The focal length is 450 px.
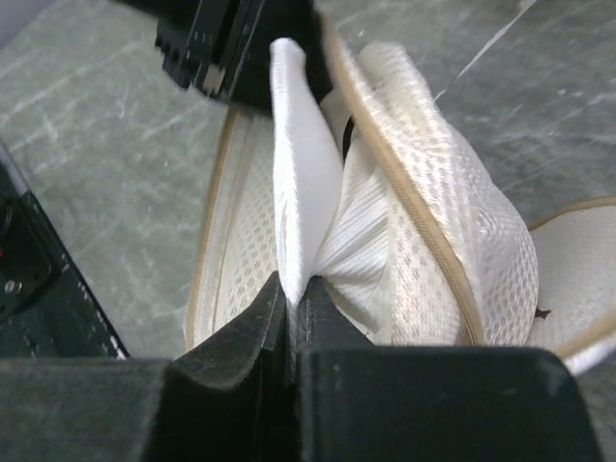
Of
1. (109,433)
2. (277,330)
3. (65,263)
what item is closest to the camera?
(109,433)

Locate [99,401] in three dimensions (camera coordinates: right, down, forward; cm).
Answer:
(-1.5, 1.2, 3.2)

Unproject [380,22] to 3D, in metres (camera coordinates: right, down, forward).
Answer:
(0.064, -0.184, 0.392)

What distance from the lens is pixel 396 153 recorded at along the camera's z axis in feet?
0.447

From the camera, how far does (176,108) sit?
432 millimetres

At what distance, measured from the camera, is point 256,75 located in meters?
0.201

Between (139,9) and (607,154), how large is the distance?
28.8 cm

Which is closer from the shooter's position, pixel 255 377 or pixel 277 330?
pixel 255 377

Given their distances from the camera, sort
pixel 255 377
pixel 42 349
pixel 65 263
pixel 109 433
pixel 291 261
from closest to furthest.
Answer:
pixel 109 433 < pixel 255 377 < pixel 291 261 < pixel 42 349 < pixel 65 263

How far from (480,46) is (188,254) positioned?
285 millimetres

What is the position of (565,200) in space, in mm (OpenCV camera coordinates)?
(167, -20, 285)

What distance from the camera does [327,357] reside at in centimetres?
3.4

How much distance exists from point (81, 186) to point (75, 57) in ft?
0.617

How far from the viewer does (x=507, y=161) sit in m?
0.307

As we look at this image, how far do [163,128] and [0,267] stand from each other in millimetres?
193

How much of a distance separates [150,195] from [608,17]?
15.41 inches

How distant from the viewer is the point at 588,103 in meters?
0.304

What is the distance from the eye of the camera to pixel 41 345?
0.369m

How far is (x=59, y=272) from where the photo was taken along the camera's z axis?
39.6cm

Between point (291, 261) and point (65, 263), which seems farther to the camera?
point (65, 263)

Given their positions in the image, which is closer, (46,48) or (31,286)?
(31,286)

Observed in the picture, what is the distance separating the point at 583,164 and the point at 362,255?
0.767 ft

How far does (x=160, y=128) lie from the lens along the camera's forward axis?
1.401 feet
